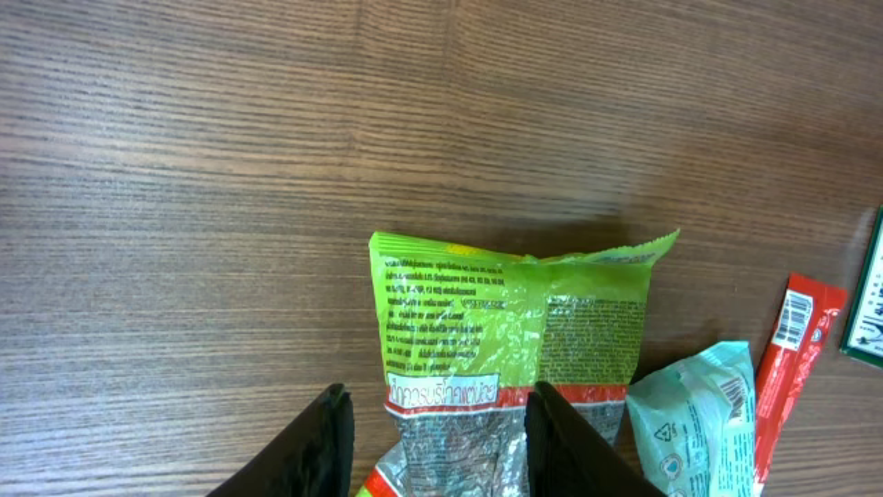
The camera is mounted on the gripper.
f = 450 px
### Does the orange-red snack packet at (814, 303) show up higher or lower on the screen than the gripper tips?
In the 2D image, the orange-red snack packet at (814, 303) appears higher than the gripper tips.

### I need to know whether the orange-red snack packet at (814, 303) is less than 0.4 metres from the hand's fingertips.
Yep.

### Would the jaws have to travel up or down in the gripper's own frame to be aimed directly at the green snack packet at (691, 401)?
It's down in the gripper's frame.

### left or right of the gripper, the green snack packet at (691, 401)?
It's right for the green snack packet at (691, 401).

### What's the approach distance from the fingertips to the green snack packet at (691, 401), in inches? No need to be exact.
Estimated 4 inches.

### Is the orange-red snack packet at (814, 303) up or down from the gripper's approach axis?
It's down.

